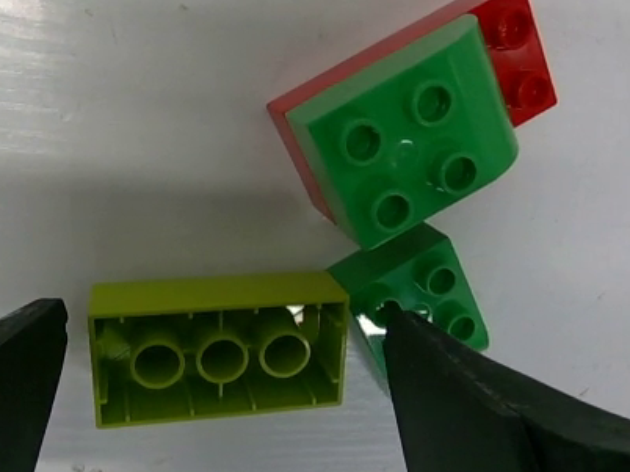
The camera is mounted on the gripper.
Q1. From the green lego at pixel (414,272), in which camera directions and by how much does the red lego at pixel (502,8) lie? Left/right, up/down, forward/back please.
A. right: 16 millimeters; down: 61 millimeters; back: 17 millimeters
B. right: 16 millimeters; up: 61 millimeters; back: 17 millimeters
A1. B

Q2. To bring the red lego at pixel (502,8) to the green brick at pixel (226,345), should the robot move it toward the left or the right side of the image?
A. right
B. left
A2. B

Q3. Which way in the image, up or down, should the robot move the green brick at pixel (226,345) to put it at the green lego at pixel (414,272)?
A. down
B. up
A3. B

